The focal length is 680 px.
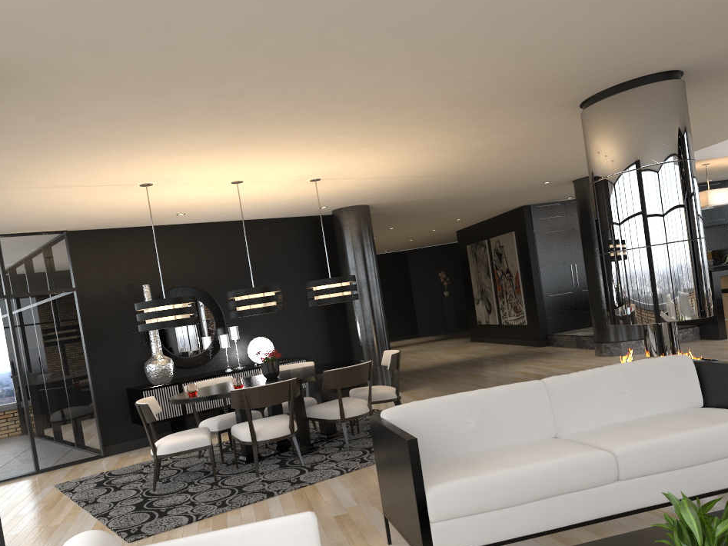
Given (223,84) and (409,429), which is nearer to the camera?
(409,429)

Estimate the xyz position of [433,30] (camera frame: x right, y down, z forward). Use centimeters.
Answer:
(36, -126, 366)

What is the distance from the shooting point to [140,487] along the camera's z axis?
6.01 m

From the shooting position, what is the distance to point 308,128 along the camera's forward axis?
17.1 feet

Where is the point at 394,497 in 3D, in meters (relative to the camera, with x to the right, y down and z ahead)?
(0.16, 1.16, 3.43)

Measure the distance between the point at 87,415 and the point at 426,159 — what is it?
493cm

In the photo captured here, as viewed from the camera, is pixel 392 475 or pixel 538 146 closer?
pixel 392 475

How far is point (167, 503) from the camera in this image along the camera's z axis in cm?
534

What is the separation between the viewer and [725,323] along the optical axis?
10.3 metres

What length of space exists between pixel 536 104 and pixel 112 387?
5.82m

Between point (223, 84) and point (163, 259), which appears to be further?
point (163, 259)

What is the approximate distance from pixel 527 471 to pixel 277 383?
315cm

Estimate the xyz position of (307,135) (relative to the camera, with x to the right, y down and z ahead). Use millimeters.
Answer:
(-445, -1064, 5409)

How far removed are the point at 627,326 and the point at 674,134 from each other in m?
5.54

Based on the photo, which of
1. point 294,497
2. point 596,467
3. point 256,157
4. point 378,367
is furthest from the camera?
point 378,367

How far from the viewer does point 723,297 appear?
36.0 feet

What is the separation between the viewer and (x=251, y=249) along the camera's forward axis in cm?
942

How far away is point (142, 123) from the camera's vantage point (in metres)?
4.46

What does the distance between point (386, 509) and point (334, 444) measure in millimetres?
3037

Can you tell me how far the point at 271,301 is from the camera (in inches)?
257

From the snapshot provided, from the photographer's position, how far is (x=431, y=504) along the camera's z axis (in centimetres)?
300

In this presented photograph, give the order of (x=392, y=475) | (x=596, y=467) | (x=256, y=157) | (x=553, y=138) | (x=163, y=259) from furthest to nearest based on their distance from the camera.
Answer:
1. (x=163, y=259)
2. (x=553, y=138)
3. (x=256, y=157)
4. (x=392, y=475)
5. (x=596, y=467)

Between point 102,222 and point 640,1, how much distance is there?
6198 millimetres
